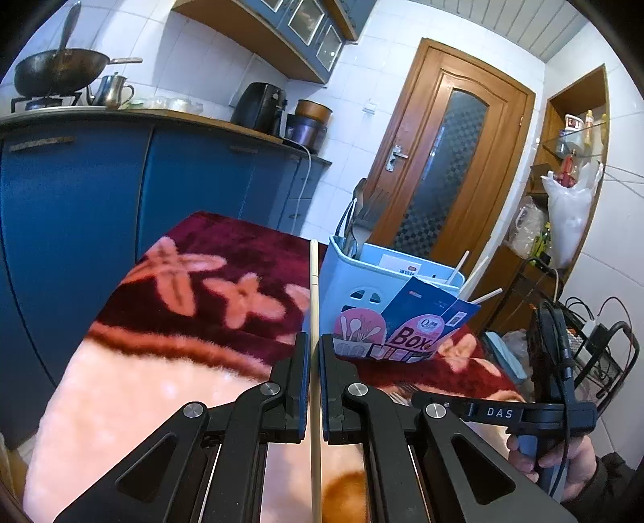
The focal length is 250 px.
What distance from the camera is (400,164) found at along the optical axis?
4.425 ft

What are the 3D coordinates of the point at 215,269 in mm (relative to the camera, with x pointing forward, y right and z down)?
(310, -133, -8)

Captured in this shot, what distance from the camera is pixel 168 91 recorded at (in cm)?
70.8

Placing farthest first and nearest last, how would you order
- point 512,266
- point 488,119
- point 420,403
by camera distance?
point 488,119 > point 512,266 > point 420,403

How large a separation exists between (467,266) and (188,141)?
1586 millimetres

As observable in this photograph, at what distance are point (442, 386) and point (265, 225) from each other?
108.5cm

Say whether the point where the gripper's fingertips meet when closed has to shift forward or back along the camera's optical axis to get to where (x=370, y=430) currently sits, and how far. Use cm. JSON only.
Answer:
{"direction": "back", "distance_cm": 7.0}

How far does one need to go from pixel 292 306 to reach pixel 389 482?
0.269 meters

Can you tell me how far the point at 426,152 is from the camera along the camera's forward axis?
1.269m

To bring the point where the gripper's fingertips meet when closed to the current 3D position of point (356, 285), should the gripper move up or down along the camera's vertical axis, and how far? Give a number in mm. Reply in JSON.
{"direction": "up", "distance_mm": 26}

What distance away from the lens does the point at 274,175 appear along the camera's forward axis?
3.345 ft

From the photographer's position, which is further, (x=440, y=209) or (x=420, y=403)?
(x=440, y=209)

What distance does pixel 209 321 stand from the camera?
0.247 m

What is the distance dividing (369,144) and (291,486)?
5.297ft

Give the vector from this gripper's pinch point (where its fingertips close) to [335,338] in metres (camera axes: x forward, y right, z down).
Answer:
(0.117, 0.020, 0.030)

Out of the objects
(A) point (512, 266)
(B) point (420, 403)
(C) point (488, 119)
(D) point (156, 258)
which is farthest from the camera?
(C) point (488, 119)

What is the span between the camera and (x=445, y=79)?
1.041 meters

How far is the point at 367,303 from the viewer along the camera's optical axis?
0.758 ft

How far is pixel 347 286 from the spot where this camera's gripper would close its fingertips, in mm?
100

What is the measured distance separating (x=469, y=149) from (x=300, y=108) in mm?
1057

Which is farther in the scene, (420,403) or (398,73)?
(398,73)

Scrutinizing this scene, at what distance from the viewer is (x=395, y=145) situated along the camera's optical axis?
131.7 cm

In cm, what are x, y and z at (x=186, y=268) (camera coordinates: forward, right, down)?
(28.7, -16.6, -0.9)

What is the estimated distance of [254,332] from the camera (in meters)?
0.256

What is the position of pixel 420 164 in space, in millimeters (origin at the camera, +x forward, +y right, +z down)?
(1308, 628, -673)

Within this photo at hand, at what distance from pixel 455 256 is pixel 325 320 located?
1457 mm

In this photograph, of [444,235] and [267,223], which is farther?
[444,235]
